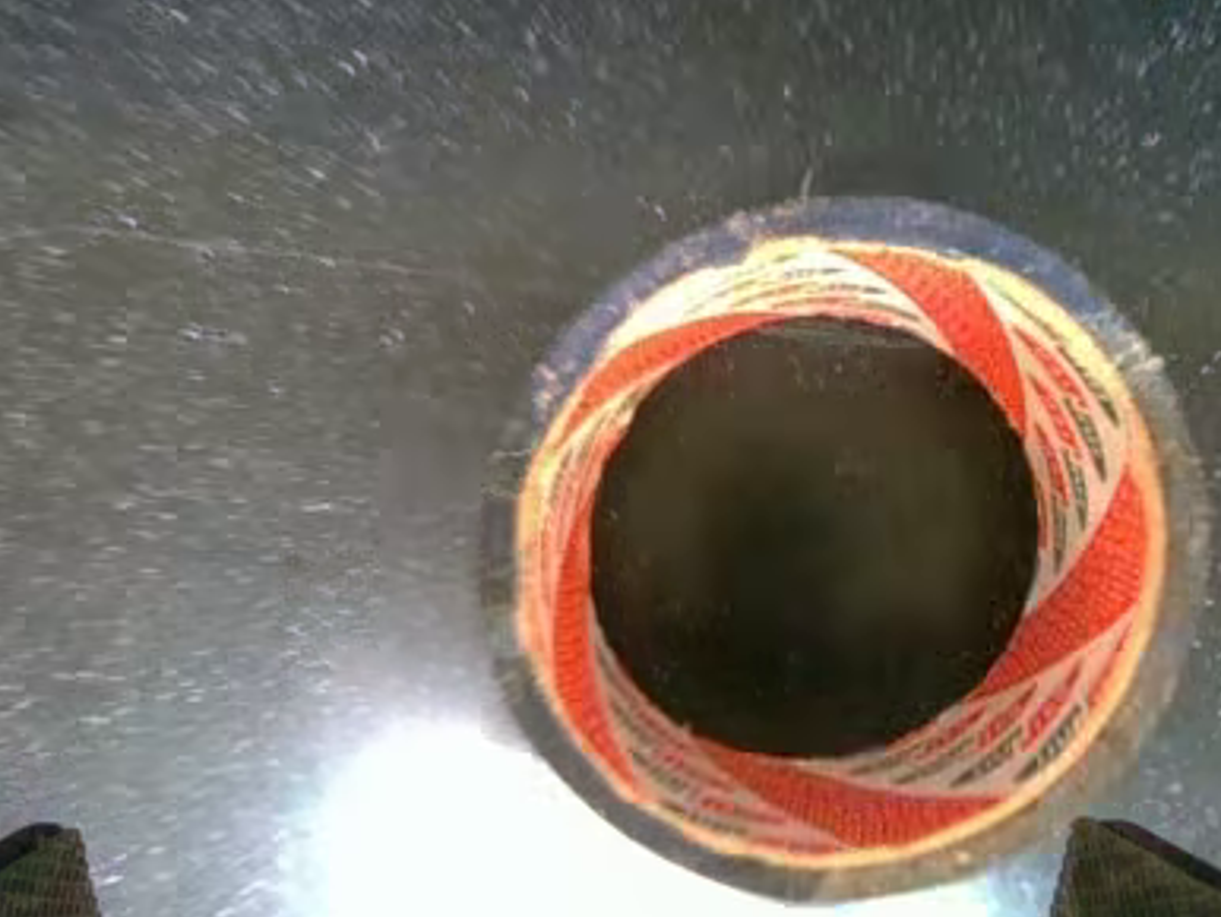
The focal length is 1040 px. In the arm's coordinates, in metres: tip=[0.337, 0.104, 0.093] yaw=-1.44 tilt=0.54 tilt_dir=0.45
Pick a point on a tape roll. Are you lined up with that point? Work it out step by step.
Tape roll: pixel (874, 823)
Going straight down, the gripper lands at: (644, 746)
Error right in the picture ≈ 0.032 m
Error up in the picture ≈ -0.009 m
Picture right, in the arm's axes = (cos(yaw), sin(yaw)) = (cos(-1.44), sin(-1.44)) = (0.130, -0.991)
Picture up, in the arm's axes = (-sin(yaw), cos(yaw)) = (0.991, 0.130)
Move = error right × picture right + error up × picture up = 0.032 × (0.130, -0.991) + (-0.009) × (0.991, 0.130) = (-0.005, -0.033) m
Target = tip + move = (0.337, 0.104) + (-0.005, -0.033) = (0.332, 0.071) m
Distance to move = √((-0.005)² + (-0.033)²) = 0.033 m
Lined up (within 0.02 m)? 0.033 ≥ 0.02, so no
